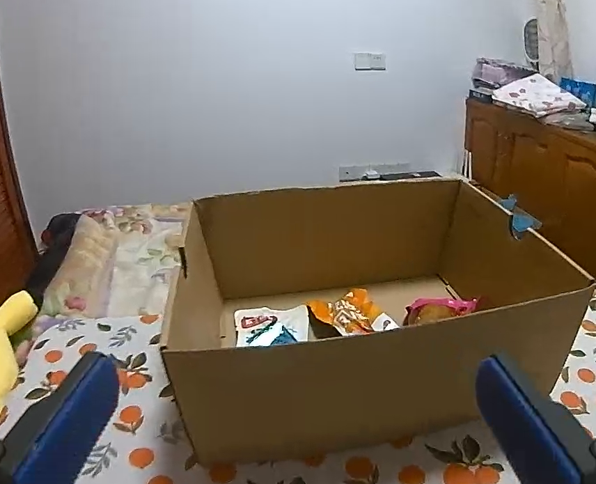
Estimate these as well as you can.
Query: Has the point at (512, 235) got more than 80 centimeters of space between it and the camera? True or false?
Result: false
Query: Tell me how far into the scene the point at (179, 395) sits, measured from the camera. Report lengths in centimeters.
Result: 24.4 centimeters, roughly.
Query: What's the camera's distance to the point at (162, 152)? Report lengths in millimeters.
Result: Approximately 2066 millimeters.
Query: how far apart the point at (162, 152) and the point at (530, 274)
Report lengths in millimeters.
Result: ~1999 millimeters
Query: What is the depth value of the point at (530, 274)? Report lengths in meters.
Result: Depth: 0.344 meters.
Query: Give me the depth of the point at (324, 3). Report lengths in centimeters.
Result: It's roughly 187.7 centimeters from the lens.
